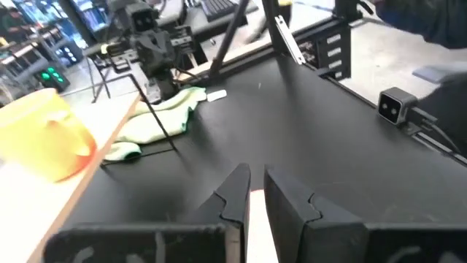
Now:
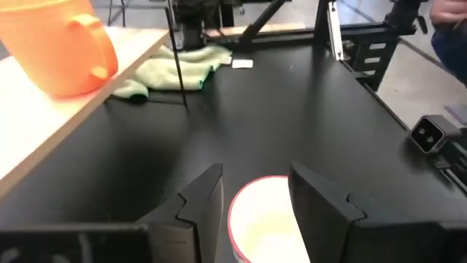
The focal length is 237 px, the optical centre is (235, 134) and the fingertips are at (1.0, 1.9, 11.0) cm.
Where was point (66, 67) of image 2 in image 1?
[55, 157]
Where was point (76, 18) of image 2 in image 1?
[51, 117]
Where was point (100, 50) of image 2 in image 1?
[76, 135]
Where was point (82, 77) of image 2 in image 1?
[72, 160]
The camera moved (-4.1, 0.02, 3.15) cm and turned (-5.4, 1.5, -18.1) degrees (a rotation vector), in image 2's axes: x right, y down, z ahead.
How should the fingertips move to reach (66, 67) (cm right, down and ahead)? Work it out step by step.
Match in image 1: (55, 157)
Lens distortion: small
With the camera's turn undone = (55, 157) rotated by (5.4, -1.5, 18.1) degrees = (49, 76)
Parallax in x = 49 - 66 = -17 px
Pixels from centre = 49 - 235 = -186 px
Depth = (focal length · move right - pixels from centre · move ahead) / parallax = (237 · (-4.1) - (-186) · 3.15) / (-17) = (-971.7 - (-585.9)) / (-17) = -385.8 / (-17) = 22.7 cm
Right of the camera ≈ -16.4 cm
Down from the camera ≈ -6.5 cm
From the fingertips = (right, down, depth) - fingertips = (-16.4, -6.5, 22.7) - (1.0, 1.9, 11.0) = (-17.4, -8.4, 11.7) cm
Between the fingers? no
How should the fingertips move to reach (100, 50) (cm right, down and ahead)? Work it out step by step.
Match in image 1: (76, 135)
Lens distortion: small, but the point shifts too little to triangulate reliably
Estimated depth ≈ 22.2 cm
Right of the camera ≈ -12.8 cm
Down from the camera ≈ -8.0 cm
From the fingertips = (right, down, depth) - fingertips = (-12.8, -8.0, 22.2) - (1.0, 1.9, 11.0) = (-13.8, -9.9, 11.2) cm
Between the fingers? no
